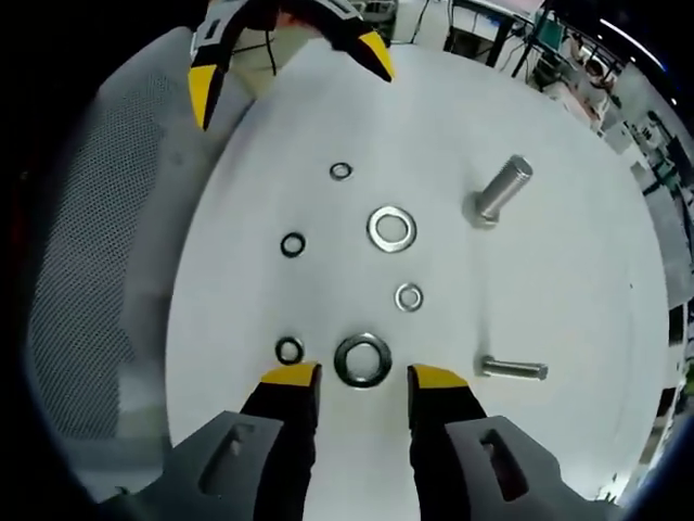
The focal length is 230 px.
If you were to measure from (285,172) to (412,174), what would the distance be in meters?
0.106

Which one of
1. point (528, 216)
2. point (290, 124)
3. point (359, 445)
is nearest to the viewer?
point (359, 445)

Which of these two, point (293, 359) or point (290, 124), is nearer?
point (293, 359)

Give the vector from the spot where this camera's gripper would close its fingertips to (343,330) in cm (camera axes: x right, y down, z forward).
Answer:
(-1.1, -2.1, 1.4)

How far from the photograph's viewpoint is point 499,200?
13.3 centimetres

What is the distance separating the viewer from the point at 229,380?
0.126 metres

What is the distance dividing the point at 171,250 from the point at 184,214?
0.036 meters

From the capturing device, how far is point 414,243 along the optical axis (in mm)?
158

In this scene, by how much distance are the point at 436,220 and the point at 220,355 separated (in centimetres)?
18.4

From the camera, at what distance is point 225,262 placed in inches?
5.96

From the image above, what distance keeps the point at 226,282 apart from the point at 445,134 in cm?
24.2

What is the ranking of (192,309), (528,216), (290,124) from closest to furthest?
(192,309) < (528,216) < (290,124)

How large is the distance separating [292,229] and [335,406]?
12.3 cm

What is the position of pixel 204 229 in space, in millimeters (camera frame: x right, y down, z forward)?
(-124, -30, 159)

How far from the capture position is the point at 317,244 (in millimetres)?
156

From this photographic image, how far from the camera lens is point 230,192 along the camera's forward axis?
17.0 cm

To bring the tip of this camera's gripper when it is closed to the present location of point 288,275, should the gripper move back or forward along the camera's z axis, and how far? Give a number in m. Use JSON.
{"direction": "forward", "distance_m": 0.024}

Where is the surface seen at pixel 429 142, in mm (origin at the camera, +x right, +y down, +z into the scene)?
(72, -118, 190)

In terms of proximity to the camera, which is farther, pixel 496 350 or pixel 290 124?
pixel 290 124

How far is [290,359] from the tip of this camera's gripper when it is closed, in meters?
0.045

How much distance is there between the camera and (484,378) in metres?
0.129

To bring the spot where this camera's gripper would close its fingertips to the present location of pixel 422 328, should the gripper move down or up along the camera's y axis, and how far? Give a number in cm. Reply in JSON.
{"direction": "up", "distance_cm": 2.1}

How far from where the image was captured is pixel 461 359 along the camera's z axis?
0.134 metres

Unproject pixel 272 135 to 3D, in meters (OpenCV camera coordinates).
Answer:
(-0.081, -0.129, 0.191)

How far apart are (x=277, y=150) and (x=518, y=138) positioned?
291 mm

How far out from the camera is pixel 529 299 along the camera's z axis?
14.6 centimetres
